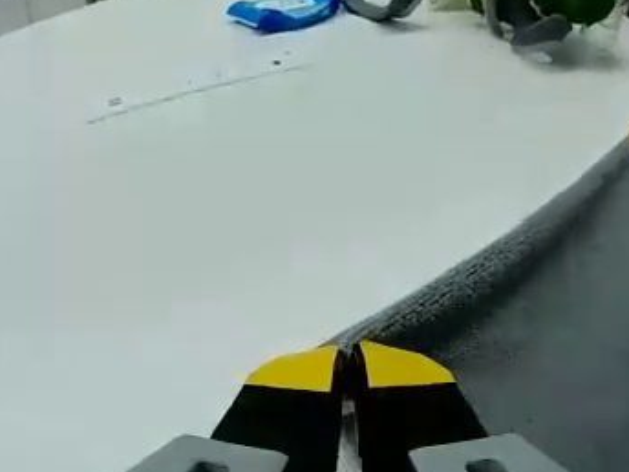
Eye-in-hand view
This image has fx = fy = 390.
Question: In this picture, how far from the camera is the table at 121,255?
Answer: 23.9 centimetres

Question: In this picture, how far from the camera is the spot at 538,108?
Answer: 38.8 centimetres

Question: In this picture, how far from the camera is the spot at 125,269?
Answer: 23.1 centimetres

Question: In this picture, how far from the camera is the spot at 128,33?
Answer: 52.5 centimetres

